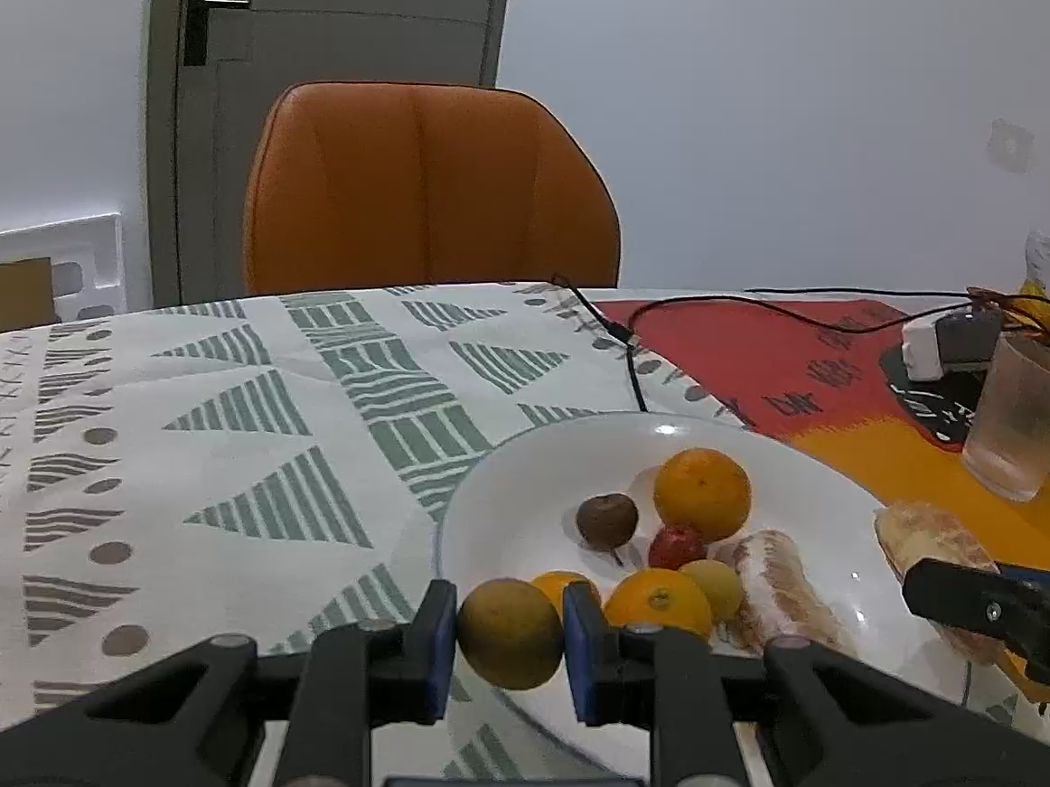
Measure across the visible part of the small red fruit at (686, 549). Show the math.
Real span ≈ 2.4 cm
Endpoints: (649, 544), (707, 552)
Apparent span = √((707 - 649)² + (552 - 544)²) = 59 px
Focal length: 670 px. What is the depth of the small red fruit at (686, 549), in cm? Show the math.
Depth = focal length × real span / apparent span = 670 × 2.4 / 59 = 27.3 cm
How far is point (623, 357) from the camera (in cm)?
45.4
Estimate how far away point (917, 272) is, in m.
0.744
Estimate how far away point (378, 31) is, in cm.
140.9
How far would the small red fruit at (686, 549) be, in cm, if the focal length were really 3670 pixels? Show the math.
Depth = focal length × real span / apparent span = 3670 × 2.4 / 59 = 149.3 cm
